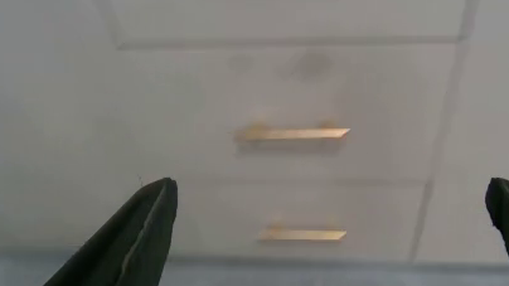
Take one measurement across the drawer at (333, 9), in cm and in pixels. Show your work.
Physical size ≈ 39.5 cm
Endpoints: (100, 9), (463, 9)
Size in pixels = 463 − 100 = 363 px
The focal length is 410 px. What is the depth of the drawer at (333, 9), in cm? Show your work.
Depth = focal length × physical size / size in pixels = 410 × 39.5 / 363 = 44.6 cm
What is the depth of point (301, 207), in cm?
69.8
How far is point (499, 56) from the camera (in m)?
0.471
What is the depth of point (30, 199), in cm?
73.4
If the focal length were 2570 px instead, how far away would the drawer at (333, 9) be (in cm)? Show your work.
Depth = focal length × physical size / size in pixels = 2570 × 39.5 / 363 = 279.7 cm
